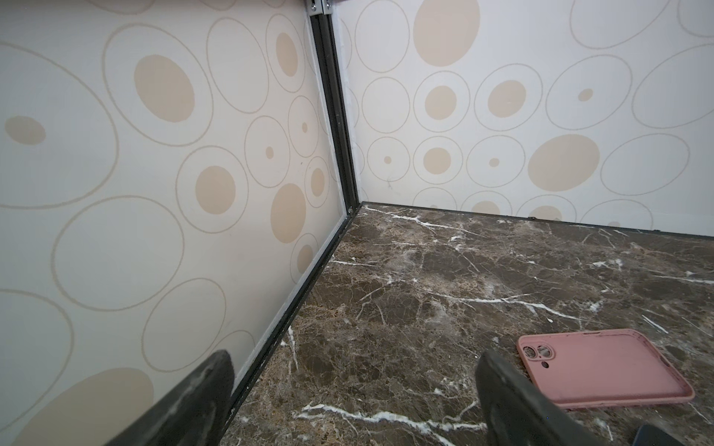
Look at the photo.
Q: in the end effector's frame, how should the end effector translate to align with the pink phone case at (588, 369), in millimeters? No need to be exact. Reply in plain English. The move is 278 mm right and 186 mm down.
How far is it, along the gripper's heading, from the fingertips to the pink phone case, in millimeters? No need to be exact. Reply in plain English. That'd be 124 mm.
